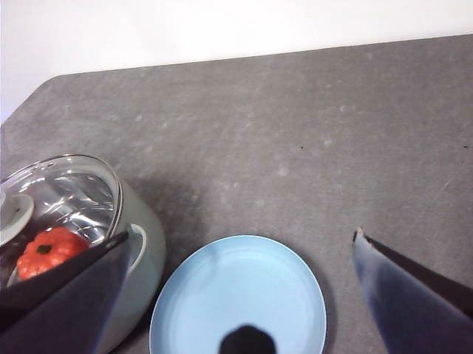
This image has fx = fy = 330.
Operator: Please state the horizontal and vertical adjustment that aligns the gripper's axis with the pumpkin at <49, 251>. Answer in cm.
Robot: 22.2 left, 15.0 down
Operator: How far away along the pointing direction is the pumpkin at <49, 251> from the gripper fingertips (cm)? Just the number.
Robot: 21.4
